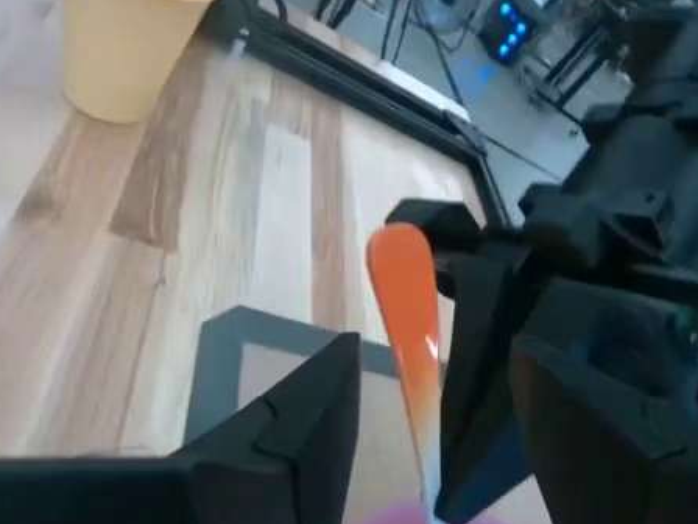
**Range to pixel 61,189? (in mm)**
approx. 305 mm

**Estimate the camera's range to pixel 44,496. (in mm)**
approx. 38 mm

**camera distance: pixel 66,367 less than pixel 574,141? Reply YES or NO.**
YES

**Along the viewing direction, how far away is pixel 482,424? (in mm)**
approx. 129 mm

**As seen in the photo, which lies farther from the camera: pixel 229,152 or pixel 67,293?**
pixel 229,152

